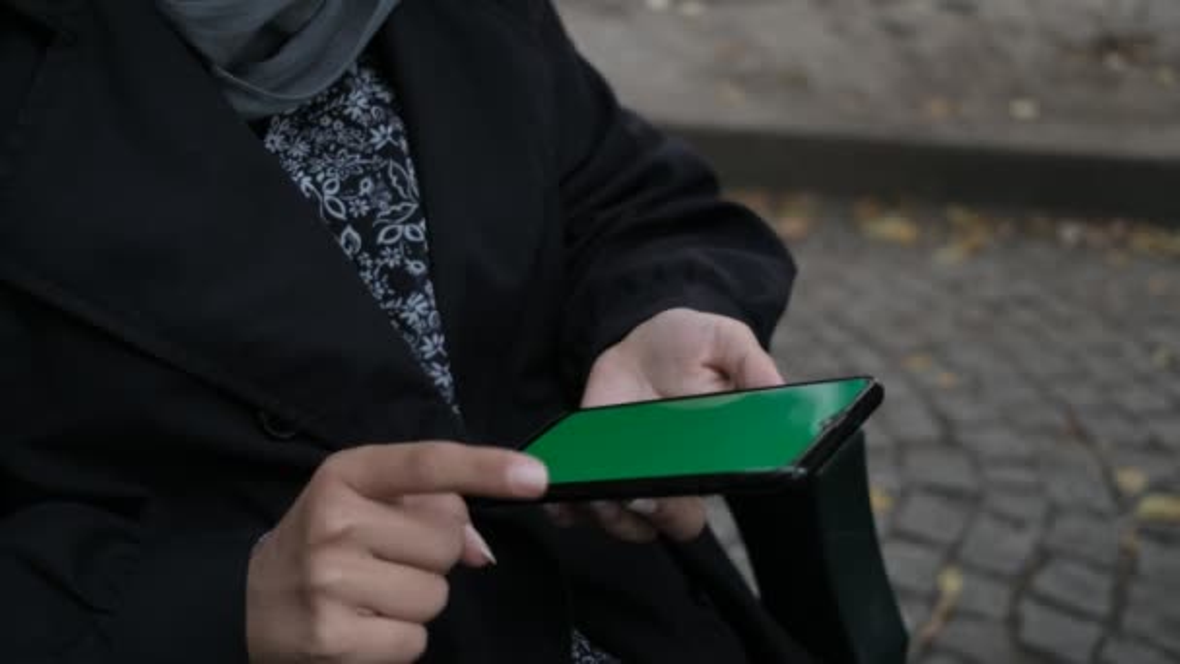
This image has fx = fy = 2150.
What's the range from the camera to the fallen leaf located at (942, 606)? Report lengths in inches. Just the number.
79.4

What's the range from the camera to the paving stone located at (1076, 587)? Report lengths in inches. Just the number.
80.2

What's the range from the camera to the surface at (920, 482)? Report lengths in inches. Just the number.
88.4

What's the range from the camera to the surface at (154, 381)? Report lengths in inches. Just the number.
43.0

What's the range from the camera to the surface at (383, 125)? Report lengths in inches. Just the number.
47.5

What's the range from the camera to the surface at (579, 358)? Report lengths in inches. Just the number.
49.7

